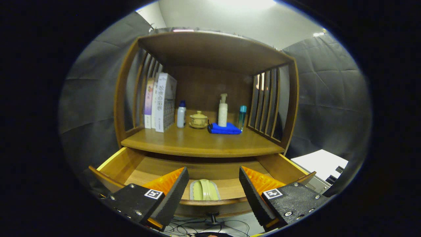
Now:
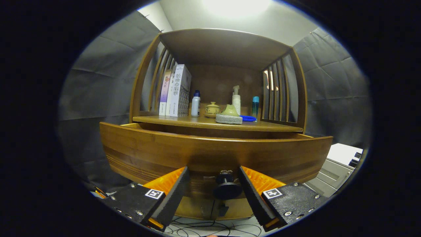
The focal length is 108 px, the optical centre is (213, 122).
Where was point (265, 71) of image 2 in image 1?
[256, 76]
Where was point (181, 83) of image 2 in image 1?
[165, 96]
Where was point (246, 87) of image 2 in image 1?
[234, 92]
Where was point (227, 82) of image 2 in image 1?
[214, 87]
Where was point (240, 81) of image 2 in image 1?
[229, 86]
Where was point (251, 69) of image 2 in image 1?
[241, 73]
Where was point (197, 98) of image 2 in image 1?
[183, 109]
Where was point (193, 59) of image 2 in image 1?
[178, 61]
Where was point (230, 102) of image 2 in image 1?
[216, 110]
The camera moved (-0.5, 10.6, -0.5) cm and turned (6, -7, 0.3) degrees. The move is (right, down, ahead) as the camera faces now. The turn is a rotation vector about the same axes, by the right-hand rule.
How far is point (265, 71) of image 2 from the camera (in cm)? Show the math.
Same point in image 1: (256, 76)
Lens distortion: too large to triangulate
Depth: about 52.7 cm
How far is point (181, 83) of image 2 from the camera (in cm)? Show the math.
Same point in image 1: (165, 96)
Lens distortion: too large to triangulate
Depth: about 38.3 cm
